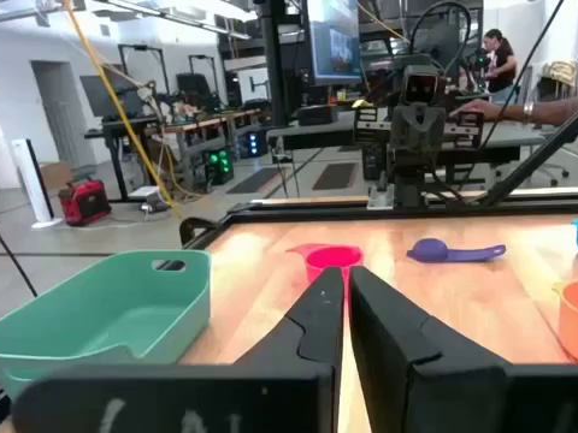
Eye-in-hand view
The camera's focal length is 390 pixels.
<question>Which is nearer to the camera, would you say: the spot at x=108, y=300 or the spot at x=30, y=25? Reply in plain English.</question>
<answer>The spot at x=108, y=300 is nearer the lens.</answer>
<question>Is it the spot at x=88, y=90 or the spot at x=153, y=55 that's closer to the camera? Reply in plain English.</question>
<answer>The spot at x=88, y=90, by the look of it.</answer>
<question>what depth is the spot at x=155, y=21 at
Roughly is fine. Reply in plain English.</question>
<answer>Close to 5.6m.</answer>
<question>The spot at x=117, y=181 and the spot at x=71, y=231: which of them is farther from the lens? Reply in plain English.</question>
<answer>It's the spot at x=117, y=181.</answer>
<question>What's the length of the vector from the spot at x=117, y=181 to the spot at x=108, y=300? Roughly is fine. Reply in plain English.</question>
<answer>About 4.7m.</answer>
